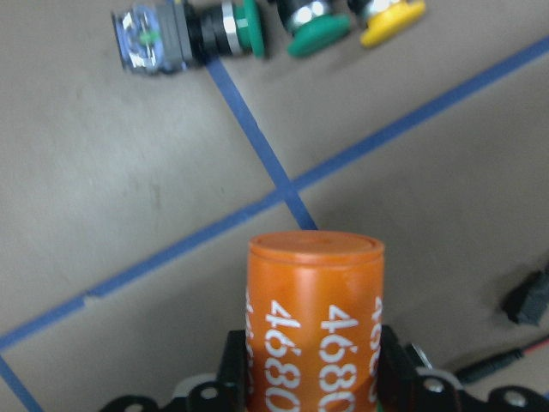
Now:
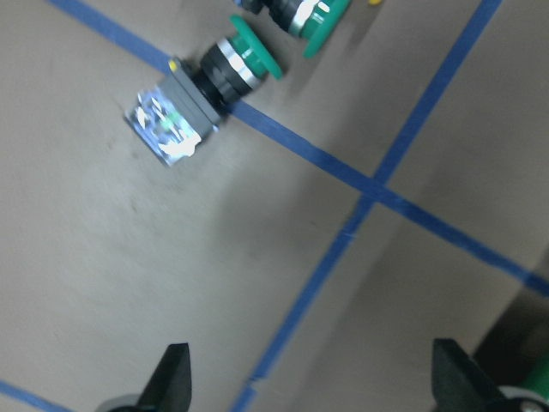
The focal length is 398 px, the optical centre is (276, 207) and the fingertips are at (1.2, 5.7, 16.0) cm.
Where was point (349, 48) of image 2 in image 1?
[328, 70]
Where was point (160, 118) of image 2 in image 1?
[142, 31]
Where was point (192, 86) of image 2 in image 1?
[183, 21]
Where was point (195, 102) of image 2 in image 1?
[178, 34]
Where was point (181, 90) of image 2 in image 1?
[172, 19]
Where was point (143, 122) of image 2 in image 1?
[126, 26]
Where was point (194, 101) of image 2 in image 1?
[179, 33]
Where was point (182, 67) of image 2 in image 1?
[184, 4]
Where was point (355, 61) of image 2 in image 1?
[329, 84]
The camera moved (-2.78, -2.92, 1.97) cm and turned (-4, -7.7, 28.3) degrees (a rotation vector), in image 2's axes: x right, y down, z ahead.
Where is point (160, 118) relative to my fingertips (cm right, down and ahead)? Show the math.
In image 1: (142, 31)
Lens distortion: small
With the camera's turn undone = (142, 31) rotated by (4, 7.7, -28.3) degrees = (123, 78)
Disparity in y = 78 − 118 = -40 px
Pixels from centre = 78 − 207 = -129 px
Depth = (focal length × move down − pixels from centre × move ahead) / disparity = (398 × (-2.92) − (-129) × 1.97) / (-40) = (-1162.16 − (-254.13)) / (-40) = -908.03 / (-40) = 22.7 cm
Right of the camera = (x − centre x) × depth / focal length = (160 − 276) × 22.7 / 398 = -6.6 cm
Down from the camera = (y − centre y) × depth / focal length = (118 − 207) × 22.7 / 398 = -5.1 cm
From the fingertips = (right, down, depth) − fingertips = (-6.6, -5.1, 22.7) − (1.2, 5.7, 16.0) = (-7.8, -10.8, 6.7) cm
Between the fingers? no
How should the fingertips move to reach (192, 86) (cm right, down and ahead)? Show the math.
In image 1: (183, 21)
Lens distortion: small
With the camera's turn undone = (183, 21) rotated by (4, 7.7, -28.3) degrees = (151, 49)
Disparity in x = 151 − 192 = -41 px
Pixels from centre = 151 − 276 = -125 px
Depth = (focal length × move right − pixels from centre × move ahead) / disparity = (398 × (-2.78) − (-125) × 1.97) / (-41) = (-1106.44 − (-246.25)) / (-41) = -860.19 / (-41) = 21.0 cm
Right of the camera = (x − centre x) × depth / focal length = (192 − 276) × 21.0 / 398 = -4.4 cm
Down from the camera = (y − centre y) × depth / focal length = (86 − 207) × 21.0 / 398 = -6.4 cm
From the fingertips = (right, down, depth) − fingertips = (-4.4, -6.4, 21.0) − (1.2, 5.7, 16.0) = (-5.6, -12.1, 5.0) cm
Between the fingers? no
